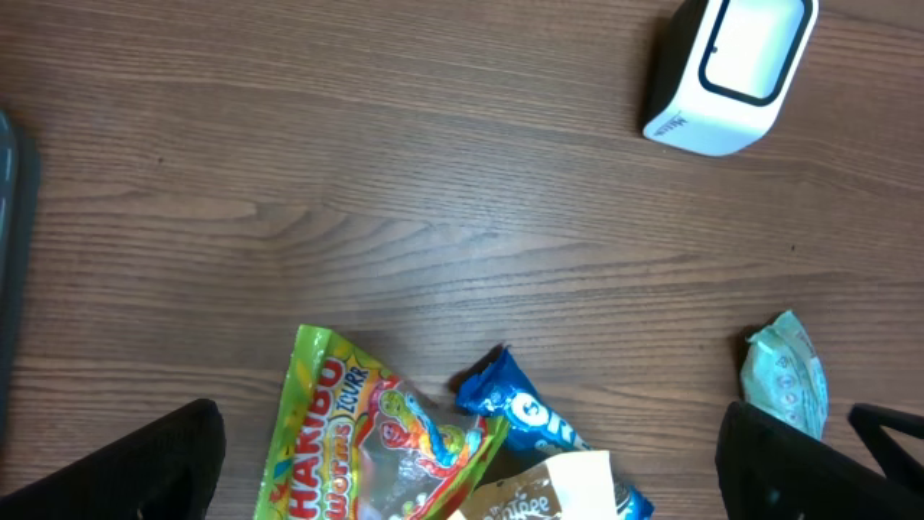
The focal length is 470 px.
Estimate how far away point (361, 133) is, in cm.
37.0
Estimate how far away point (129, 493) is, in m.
0.07
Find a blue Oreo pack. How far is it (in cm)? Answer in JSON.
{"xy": [498, 392], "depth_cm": 34.9}
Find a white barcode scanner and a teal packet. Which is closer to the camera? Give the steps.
White barcode scanner: at (737, 41), depth: about 34.9 cm
Teal packet: at (784, 382), depth: about 38.5 cm
Compare the depths: 34.9 < 38.5
Answer: white barcode scanner
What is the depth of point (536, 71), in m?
0.40
